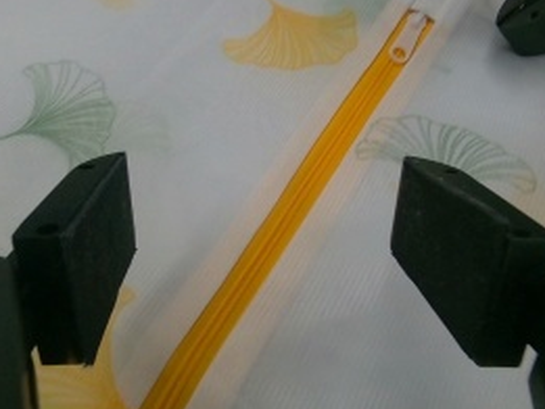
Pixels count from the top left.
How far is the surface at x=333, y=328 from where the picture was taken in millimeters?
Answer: 133
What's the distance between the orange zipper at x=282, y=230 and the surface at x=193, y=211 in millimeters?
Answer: 29
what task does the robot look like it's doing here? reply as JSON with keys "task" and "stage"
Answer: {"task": "operating a zipper", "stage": "gripper open, not yet holding the pull tab"}
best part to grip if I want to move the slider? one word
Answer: Tab
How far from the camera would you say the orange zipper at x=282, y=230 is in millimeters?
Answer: 142
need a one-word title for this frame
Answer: Zipper
